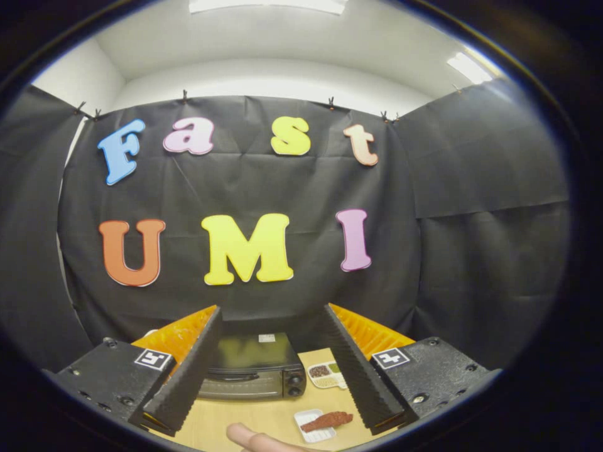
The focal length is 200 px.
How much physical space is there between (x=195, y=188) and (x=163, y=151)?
26.3 centimetres

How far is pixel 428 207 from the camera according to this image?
927 mm

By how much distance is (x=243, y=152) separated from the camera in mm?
793

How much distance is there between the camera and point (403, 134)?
1048mm

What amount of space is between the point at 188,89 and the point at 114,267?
1106 mm

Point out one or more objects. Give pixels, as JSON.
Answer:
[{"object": "wooden table", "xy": [249, 419]}, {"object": "white tray", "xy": [320, 435]}]

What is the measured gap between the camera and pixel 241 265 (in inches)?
28.69

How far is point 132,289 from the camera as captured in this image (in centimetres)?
54.7

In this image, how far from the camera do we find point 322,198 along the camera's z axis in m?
0.88

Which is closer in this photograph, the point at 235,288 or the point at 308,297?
the point at 235,288

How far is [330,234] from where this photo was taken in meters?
0.85

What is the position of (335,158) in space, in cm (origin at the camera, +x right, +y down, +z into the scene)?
(17.7, -37.9, 94.0)

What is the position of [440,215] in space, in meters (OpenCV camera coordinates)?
(0.721, -0.067, 0.852)

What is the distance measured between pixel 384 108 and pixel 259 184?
120.4 cm

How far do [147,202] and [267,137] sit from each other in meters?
0.62

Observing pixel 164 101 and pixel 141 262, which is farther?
pixel 164 101

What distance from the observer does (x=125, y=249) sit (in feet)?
1.84
